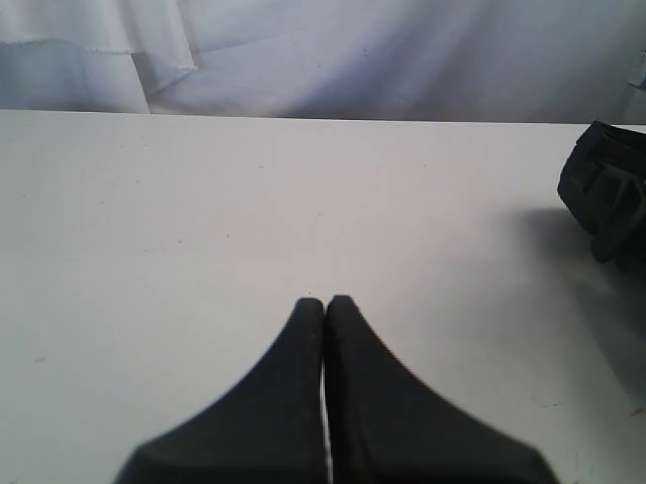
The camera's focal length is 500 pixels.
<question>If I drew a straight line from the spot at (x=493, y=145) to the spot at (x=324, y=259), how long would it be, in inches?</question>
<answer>Around 12 in.</answer>
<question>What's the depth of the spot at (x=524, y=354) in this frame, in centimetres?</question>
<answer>Around 34 cm.</answer>
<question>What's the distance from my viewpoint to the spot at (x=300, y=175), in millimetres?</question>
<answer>Around 556 mm.</answer>
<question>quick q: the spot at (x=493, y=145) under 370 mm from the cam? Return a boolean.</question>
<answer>False</answer>
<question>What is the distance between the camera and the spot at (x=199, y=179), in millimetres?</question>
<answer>Around 547 mm.</answer>
